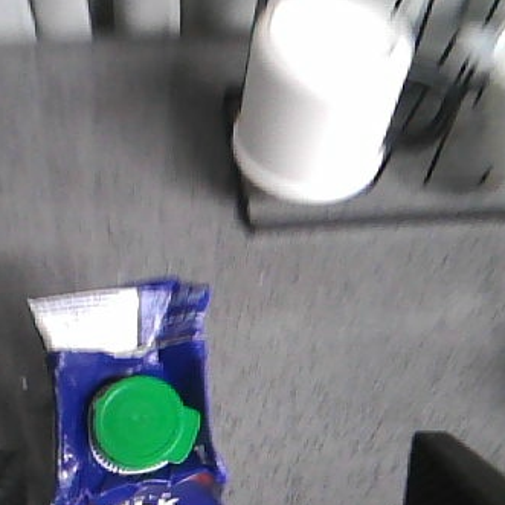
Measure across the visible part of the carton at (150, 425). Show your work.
Real size ≈ 5.2 cm
Opposite edges: (56, 434), (209, 421)
Apparent size = sqrt((209 - 56)^2 + (434 - 421)^2) = 154 px
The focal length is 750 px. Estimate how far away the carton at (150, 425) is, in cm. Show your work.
Depth = focal length * real size / apparent size = 750 * 5.2 / 154 = 25.3 cm
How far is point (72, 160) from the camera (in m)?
0.536
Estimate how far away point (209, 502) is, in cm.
30.5
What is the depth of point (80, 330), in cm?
26.1
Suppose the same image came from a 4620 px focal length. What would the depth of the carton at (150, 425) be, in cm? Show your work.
Depth = focal length * real size / apparent size = 4620 * 5.2 / 154 = 156.0 cm
